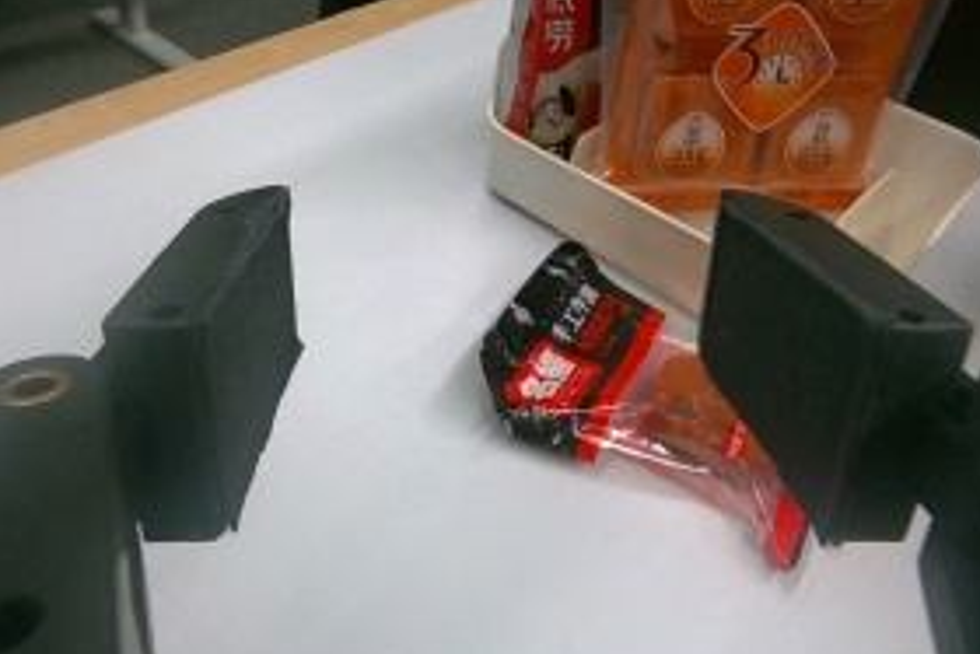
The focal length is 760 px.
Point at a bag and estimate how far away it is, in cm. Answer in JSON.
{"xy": [764, 19], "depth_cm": 35.3}
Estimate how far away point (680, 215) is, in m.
0.401
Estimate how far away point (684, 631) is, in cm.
26.9
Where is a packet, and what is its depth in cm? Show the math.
Pixel: (624, 393)
Edge pixels: (509, 309), (799, 546)
Apparent size = √((799 - 509)² + (546 - 309)²) = 375 px
Actual size ≈ 15.3 cm
Distance from the camera = focal length × actual size / apparent size = 760 × 15.3 / 375 = 31.0 cm
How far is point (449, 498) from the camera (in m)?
0.297
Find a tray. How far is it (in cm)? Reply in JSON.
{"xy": [922, 176], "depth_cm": 40.7}
